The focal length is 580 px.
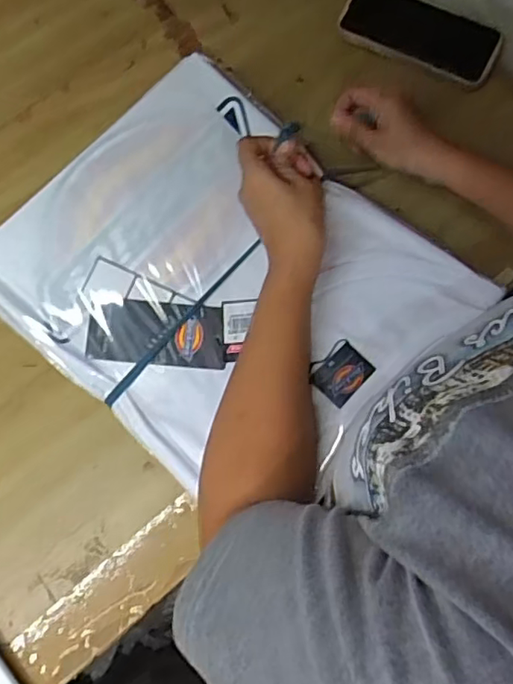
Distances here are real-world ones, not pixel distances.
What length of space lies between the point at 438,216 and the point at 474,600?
436mm

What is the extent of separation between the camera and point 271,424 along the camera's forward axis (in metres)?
0.35

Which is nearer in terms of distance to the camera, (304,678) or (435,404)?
(304,678)

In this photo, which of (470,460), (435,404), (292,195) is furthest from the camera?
(292,195)

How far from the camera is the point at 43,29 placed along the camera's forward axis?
600 millimetres

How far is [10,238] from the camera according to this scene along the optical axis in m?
0.46

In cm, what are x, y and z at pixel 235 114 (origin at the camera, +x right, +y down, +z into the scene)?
(-1.7, -18.9, 48.2)

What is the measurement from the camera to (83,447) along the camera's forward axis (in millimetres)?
480

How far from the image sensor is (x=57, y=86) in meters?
0.58

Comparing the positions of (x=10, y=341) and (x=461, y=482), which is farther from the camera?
(x=10, y=341)

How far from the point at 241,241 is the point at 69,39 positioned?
0.31 m

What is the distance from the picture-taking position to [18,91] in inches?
23.02

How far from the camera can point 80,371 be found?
45.2 centimetres

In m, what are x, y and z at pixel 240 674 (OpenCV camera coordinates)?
(-0.007, 0.139, 0.244)

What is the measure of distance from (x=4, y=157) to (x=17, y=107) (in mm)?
59

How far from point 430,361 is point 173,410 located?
8.51 inches

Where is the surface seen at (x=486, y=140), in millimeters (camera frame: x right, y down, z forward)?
(222, -195, 555)

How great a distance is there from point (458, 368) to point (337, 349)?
159 mm

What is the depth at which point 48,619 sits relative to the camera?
437 millimetres

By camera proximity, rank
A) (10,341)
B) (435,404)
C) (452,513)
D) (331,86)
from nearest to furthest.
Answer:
(452,513) → (435,404) → (10,341) → (331,86)

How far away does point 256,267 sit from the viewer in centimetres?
46.1

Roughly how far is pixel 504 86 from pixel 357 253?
11.03 inches

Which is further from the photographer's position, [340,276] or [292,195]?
[340,276]
